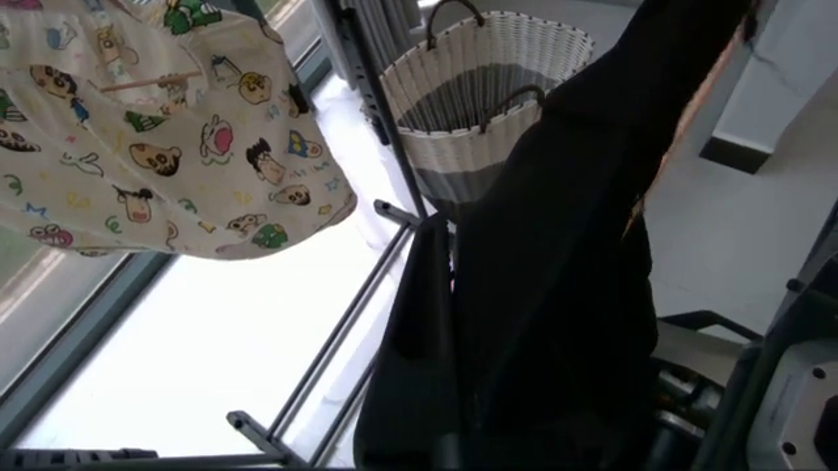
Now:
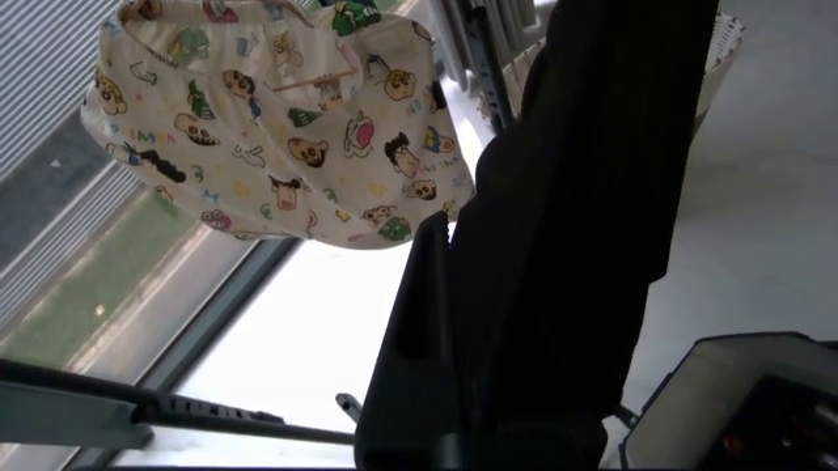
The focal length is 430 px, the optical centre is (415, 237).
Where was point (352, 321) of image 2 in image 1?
[243, 332]
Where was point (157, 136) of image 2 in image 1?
out of view
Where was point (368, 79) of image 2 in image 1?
[217, 81]
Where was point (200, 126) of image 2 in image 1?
[10, 129]
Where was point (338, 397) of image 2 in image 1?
[229, 415]
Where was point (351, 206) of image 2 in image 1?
[214, 216]
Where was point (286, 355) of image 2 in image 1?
[167, 376]
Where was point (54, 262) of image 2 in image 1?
out of view
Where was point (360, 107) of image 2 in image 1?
[214, 111]
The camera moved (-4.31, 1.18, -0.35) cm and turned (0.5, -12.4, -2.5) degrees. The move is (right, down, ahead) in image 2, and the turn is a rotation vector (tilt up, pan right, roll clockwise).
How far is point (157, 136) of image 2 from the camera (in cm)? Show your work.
Match in image 1: out of view, so can't triangulate
Depth ≈ 50.2 cm
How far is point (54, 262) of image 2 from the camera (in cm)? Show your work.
Match in image 1: out of view, so can't triangulate
Depth ≈ 116.6 cm
